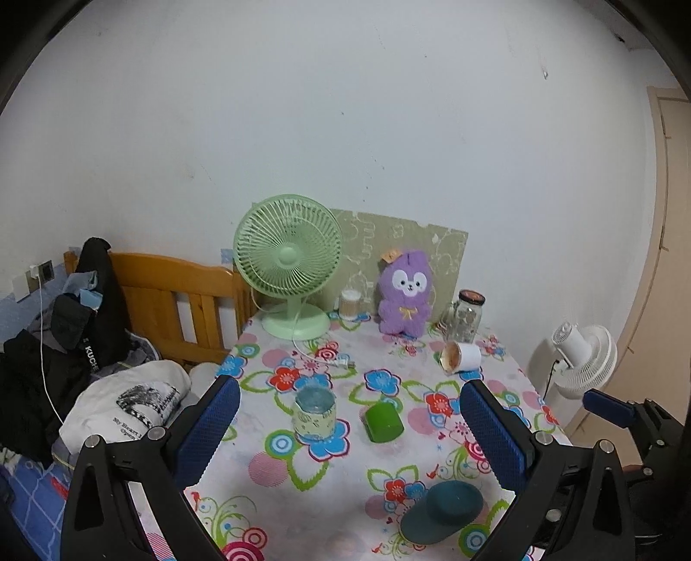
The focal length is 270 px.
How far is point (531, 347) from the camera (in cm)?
83.8
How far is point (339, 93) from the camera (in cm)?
52.4
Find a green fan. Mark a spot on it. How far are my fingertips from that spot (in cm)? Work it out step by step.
Where the fingertips would meet: pixel (347, 370), depth ≈ 13.1 cm
Green fan: pixel (289, 240), depth ≈ 47.2 cm
Ahead = object depth - fingertip depth = 47.2 - 13.1 = 34.1 cm
Right of the fingertips ≈ -10.7 cm
Down from the fingertips ≈ -14.6 cm
Distance = √(ahead² + right² + down²) = √(34.1² + (-10.7)² + (-14.6)²) = 38.6 cm
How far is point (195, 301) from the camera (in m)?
0.718
